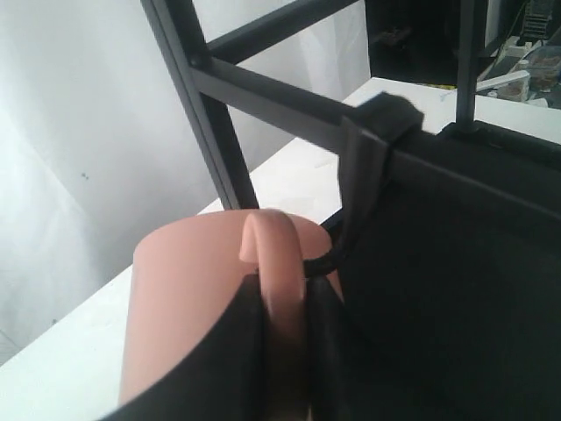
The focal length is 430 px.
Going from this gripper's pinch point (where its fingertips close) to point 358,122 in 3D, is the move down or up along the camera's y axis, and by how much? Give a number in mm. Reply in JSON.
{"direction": "up", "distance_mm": 48}

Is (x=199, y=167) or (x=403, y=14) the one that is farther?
(x=403, y=14)

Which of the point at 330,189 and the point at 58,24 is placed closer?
the point at 58,24

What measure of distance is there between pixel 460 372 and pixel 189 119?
0.170 m

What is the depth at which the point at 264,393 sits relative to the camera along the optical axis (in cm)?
9.0

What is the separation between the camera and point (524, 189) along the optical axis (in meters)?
0.082

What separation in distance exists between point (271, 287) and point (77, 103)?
50.2 centimetres

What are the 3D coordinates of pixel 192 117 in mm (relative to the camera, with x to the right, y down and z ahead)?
(-36, -30, 177)

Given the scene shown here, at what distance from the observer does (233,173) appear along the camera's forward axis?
0.606ft

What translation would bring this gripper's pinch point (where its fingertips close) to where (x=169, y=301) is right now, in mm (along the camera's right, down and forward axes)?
(-35, 2, 12)

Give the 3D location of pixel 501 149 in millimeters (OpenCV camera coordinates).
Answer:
(166, -31, 325)

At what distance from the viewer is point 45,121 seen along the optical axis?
504mm

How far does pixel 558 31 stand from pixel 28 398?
2848mm

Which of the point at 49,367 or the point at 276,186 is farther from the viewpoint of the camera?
the point at 276,186

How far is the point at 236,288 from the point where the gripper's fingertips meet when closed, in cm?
1.5

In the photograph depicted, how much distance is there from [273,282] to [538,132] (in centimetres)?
65.2

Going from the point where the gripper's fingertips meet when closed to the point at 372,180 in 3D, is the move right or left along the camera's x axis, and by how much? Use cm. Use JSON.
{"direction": "right", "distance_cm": 2.2}

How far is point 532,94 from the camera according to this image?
1.973 metres

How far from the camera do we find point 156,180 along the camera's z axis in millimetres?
634

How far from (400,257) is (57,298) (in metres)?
0.503

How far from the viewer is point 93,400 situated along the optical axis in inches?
17.23

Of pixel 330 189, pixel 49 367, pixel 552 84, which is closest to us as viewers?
pixel 49 367

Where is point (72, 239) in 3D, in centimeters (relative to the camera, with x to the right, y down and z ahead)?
(-27.3, 6.4, 57.4)

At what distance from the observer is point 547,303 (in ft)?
0.742

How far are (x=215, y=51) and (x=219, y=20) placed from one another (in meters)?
0.543

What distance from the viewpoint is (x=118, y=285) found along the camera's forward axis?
55.1 centimetres

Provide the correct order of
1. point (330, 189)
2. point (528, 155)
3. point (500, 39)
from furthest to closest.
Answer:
point (500, 39) > point (330, 189) > point (528, 155)
